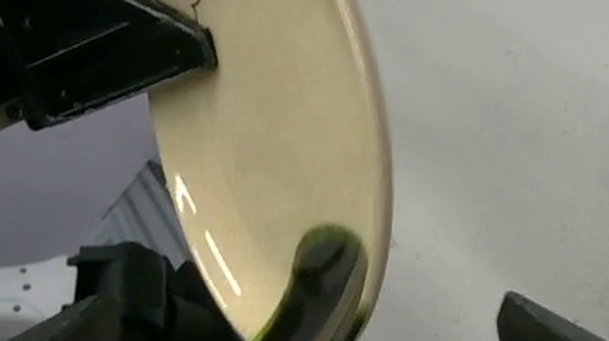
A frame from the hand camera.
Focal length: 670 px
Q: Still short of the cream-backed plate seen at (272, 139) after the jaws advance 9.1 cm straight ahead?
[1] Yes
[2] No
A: 2
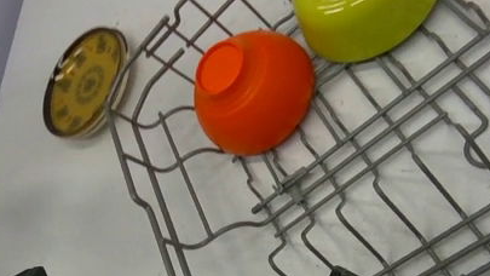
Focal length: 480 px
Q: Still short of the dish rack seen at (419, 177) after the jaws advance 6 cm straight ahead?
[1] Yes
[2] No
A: 1
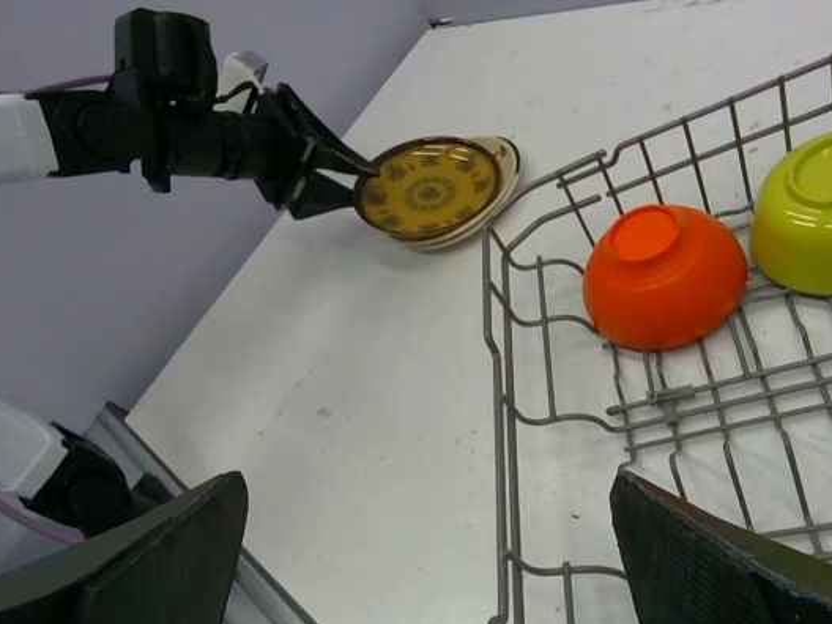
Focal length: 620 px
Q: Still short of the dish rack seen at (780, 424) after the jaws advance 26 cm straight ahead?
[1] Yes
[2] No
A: 2
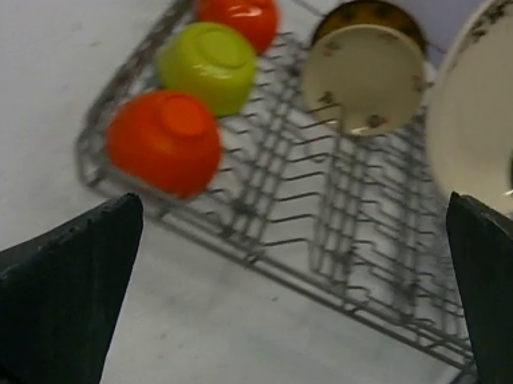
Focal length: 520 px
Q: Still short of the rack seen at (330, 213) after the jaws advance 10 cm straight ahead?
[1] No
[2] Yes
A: 2
